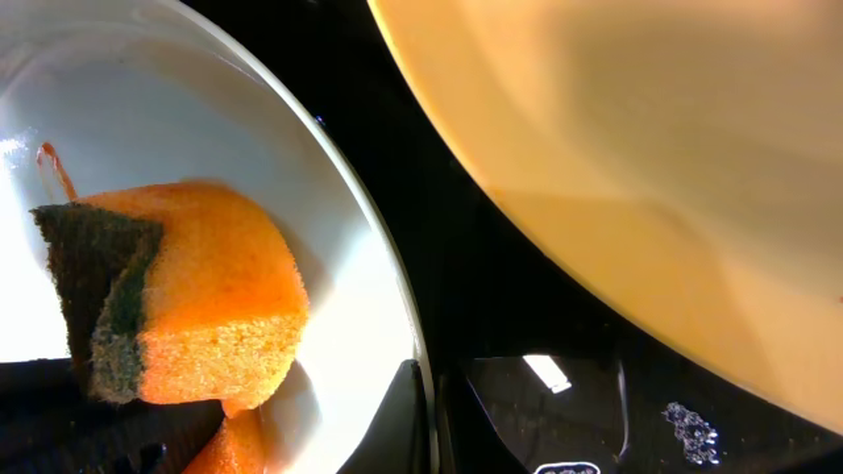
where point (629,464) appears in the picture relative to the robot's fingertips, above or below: below
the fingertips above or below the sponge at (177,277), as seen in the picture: below
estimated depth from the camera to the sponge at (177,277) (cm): 8.2
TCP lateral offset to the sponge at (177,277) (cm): left by 4.6
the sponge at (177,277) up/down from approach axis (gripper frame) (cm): up by 3.0
